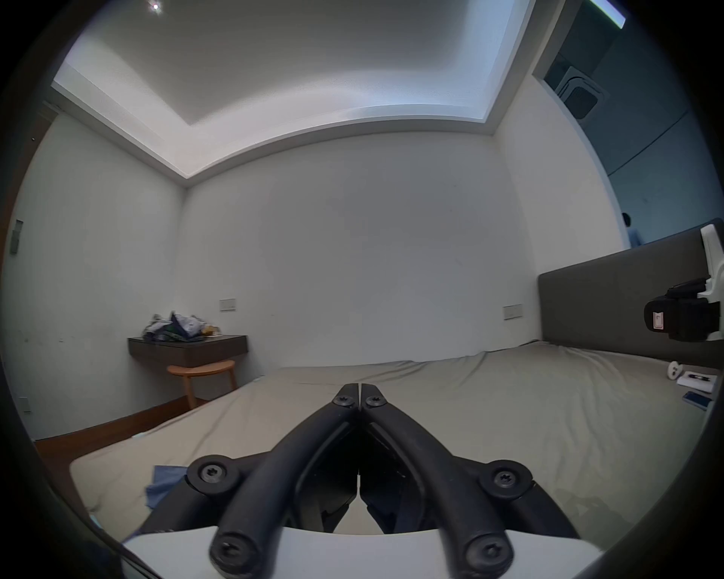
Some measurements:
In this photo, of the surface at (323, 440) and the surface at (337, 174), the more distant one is the surface at (337, 174).
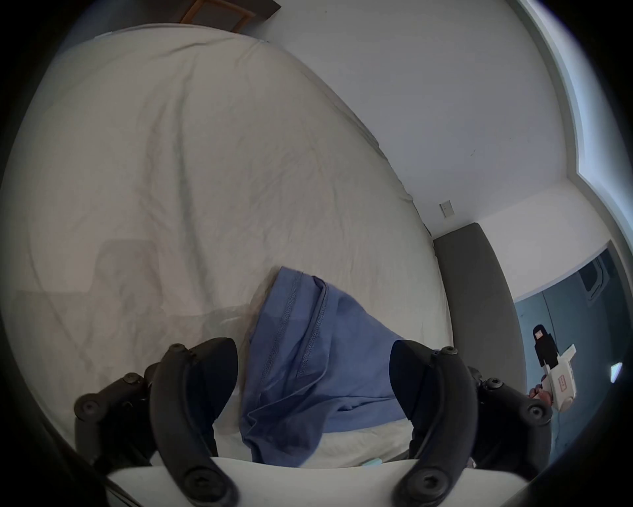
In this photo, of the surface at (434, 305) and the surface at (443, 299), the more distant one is the surface at (443, 299).
